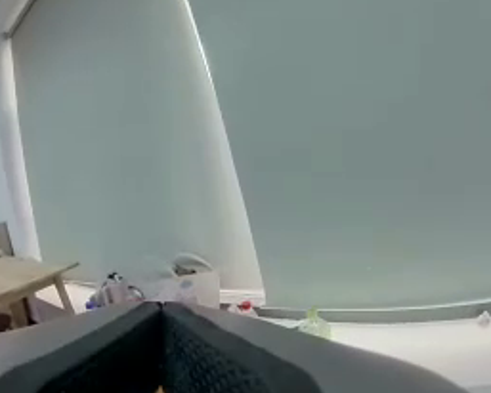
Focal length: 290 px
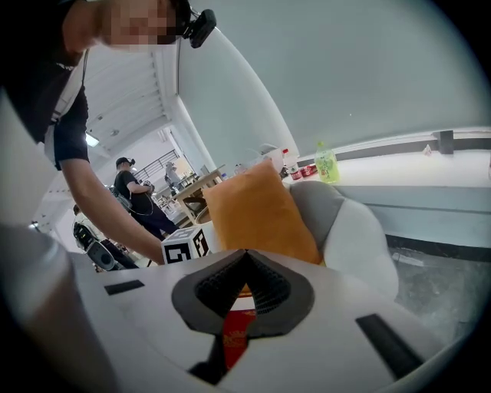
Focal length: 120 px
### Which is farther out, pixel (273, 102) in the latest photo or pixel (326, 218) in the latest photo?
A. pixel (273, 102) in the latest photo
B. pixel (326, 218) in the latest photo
A

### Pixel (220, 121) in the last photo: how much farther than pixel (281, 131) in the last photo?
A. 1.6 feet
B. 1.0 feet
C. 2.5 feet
A

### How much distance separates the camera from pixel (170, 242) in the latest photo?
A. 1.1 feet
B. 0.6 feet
B

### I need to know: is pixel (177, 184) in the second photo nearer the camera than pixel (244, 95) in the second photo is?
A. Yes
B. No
B

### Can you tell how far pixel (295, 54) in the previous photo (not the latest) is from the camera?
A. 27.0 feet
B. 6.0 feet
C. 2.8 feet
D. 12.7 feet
C

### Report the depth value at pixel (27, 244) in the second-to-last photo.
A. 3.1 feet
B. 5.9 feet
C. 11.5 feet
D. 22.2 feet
B

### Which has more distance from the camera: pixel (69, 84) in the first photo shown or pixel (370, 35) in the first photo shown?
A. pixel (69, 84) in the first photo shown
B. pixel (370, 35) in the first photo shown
A

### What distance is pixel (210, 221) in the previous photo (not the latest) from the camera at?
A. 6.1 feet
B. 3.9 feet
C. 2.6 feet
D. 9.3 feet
B

